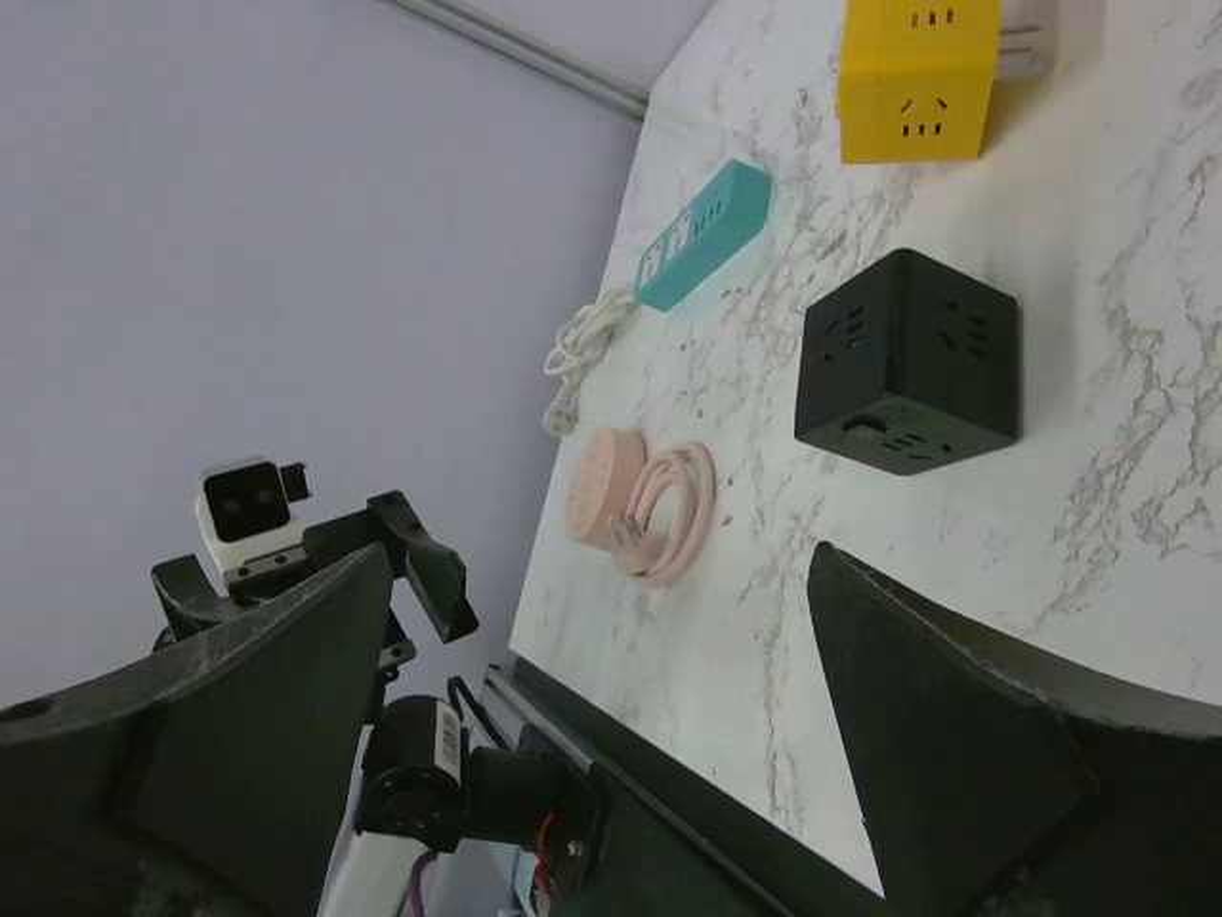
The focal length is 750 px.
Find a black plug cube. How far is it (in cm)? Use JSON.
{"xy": [909, 383], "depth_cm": 24.9}
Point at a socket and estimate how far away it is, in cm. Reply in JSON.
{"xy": [722, 218], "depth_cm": 51.1}
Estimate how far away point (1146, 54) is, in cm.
26.1
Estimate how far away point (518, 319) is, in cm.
89.1
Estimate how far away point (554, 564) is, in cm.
73.8
